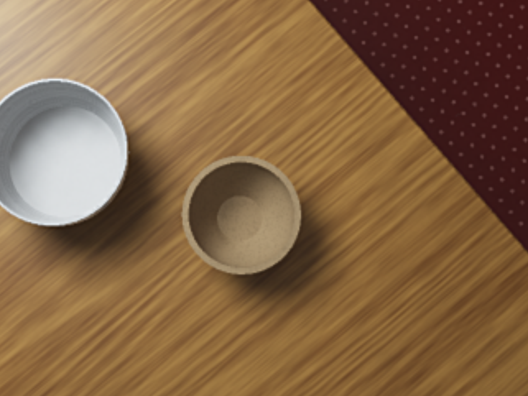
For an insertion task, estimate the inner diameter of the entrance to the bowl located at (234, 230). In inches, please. roughly 3.3 inches
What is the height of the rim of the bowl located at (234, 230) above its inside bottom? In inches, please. roughly 1.7 inches
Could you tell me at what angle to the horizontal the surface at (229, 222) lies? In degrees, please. roughly 1°
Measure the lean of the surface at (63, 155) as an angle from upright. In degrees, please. roughly 90°
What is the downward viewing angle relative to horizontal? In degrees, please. roughly 84°
